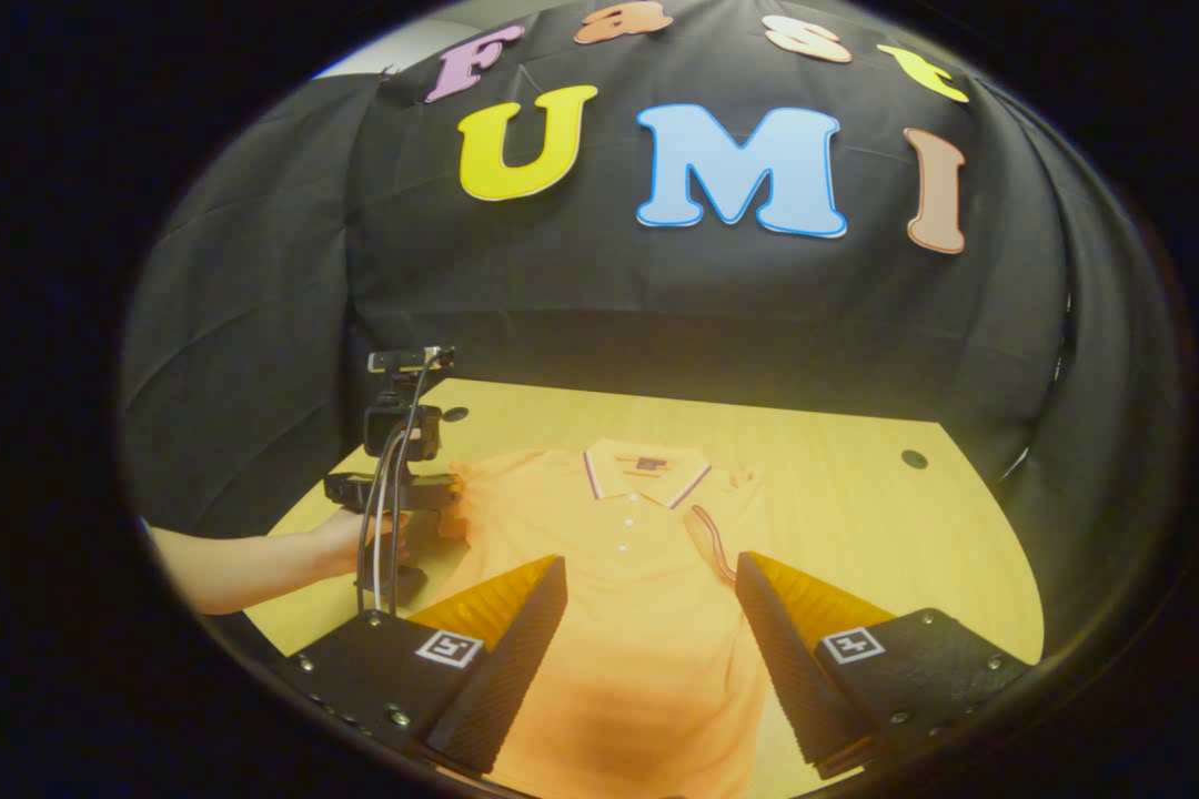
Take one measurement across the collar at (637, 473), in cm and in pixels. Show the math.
Real span ≈ 16.1 cm
Opposite edges: (585, 467), (699, 481)
Span in pixels = √((699 - 585)² + (481 - 467)²) = 115 px
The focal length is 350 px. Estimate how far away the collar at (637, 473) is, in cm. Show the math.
Distance from the camera = focal length · real span / span in pixels = 350 · 16.1 / 115 = 49.0 cm
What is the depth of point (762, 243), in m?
0.517
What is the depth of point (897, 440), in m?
0.550
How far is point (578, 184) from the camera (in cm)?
51.3
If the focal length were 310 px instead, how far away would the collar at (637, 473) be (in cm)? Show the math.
Distance from the camera = focal length · real span / span in pixels = 310 · 16.1 / 115 = 43.4 cm
